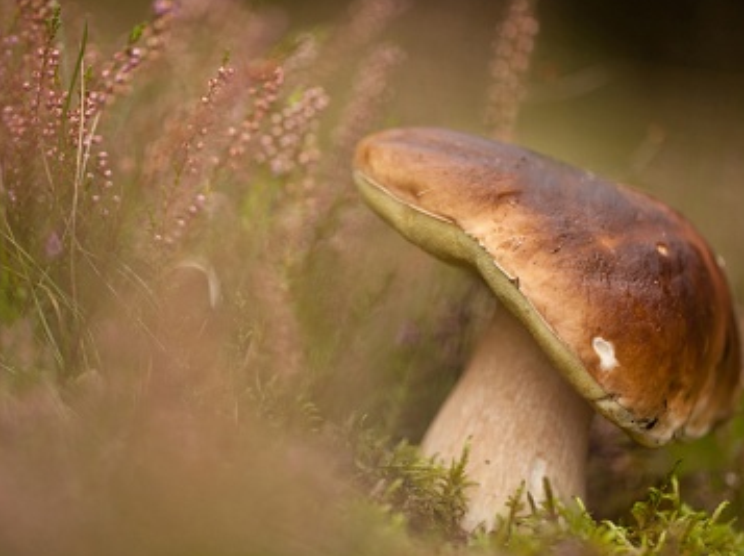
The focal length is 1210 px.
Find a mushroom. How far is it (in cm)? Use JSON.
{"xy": [559, 309], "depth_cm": 29.8}
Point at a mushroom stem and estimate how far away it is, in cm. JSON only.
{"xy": [513, 423], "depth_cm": 34.5}
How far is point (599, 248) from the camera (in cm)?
30.7
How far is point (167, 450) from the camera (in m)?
0.229
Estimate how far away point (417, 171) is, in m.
0.315
